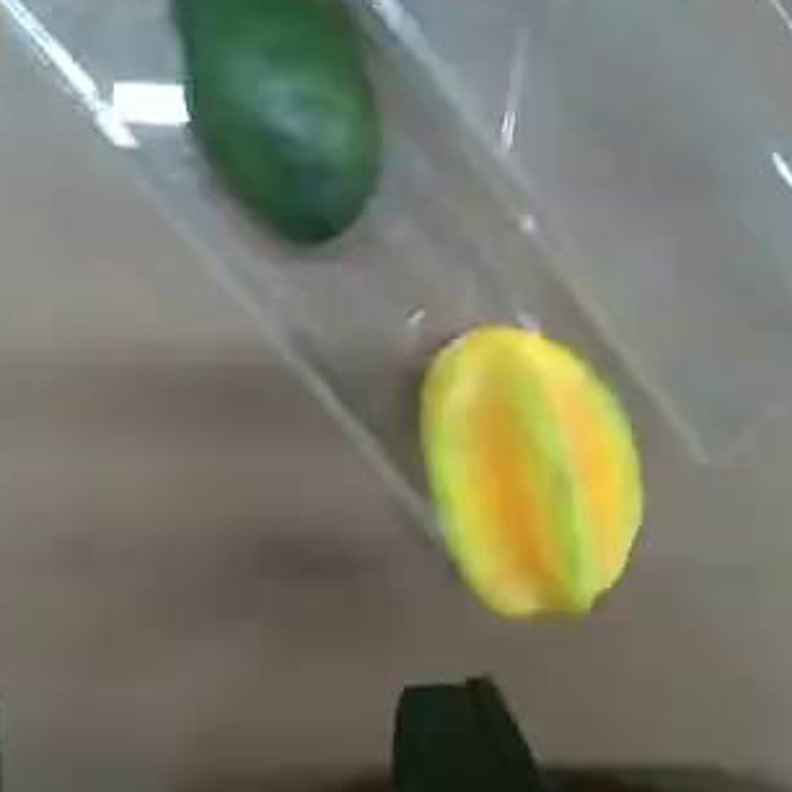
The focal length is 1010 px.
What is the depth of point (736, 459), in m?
0.418
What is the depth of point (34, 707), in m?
0.415
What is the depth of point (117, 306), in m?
0.387
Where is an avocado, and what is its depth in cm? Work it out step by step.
Pixel: (280, 86)
Edge pixels: (187, 107), (365, 75)
Size in the image = sqrt((365 - 187)^2 + (107 - 75)^2) = 181 px
Physical size: about 5.5 cm
Distance from the camera = focal length * physical size / size in the image = 1010 * 5.5 / 181 = 30.7 cm
